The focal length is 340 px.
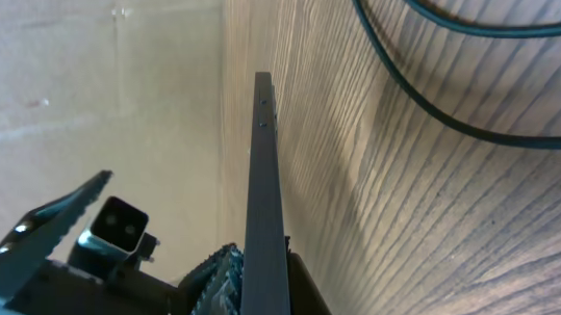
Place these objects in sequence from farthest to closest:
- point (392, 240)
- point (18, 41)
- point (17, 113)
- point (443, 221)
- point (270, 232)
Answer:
point (17, 113)
point (18, 41)
point (392, 240)
point (443, 221)
point (270, 232)

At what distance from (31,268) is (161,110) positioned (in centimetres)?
33.1

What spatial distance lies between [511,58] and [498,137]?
0.035 m

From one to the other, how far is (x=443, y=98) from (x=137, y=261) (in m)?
0.262

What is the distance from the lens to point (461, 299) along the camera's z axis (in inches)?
8.23

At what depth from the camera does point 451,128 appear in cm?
17.8

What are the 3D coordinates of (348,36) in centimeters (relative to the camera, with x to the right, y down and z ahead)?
(4.6, -8.2, 22.5)

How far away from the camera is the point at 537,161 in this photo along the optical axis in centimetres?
14.6

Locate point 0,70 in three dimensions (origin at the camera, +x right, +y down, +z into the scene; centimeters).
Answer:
(-29.3, -9.2, 34.2)

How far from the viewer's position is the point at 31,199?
0.490 metres

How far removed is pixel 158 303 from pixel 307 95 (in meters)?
0.204

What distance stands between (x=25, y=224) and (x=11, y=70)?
23.3 cm

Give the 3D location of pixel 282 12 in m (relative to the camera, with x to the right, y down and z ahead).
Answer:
(0.002, -0.125, 0.287)

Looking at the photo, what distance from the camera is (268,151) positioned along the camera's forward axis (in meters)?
0.100

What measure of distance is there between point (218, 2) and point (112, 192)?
1.184 feet

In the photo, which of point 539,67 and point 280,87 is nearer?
point 539,67

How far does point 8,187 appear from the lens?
1.496ft

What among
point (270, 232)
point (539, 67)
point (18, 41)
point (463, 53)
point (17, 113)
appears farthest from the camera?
point (17, 113)

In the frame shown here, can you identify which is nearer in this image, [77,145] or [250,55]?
[250,55]

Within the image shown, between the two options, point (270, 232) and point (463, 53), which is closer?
point (270, 232)

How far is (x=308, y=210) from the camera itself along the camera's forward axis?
0.360 metres

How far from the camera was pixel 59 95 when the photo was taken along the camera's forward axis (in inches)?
15.48

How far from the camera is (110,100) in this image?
16.95 inches
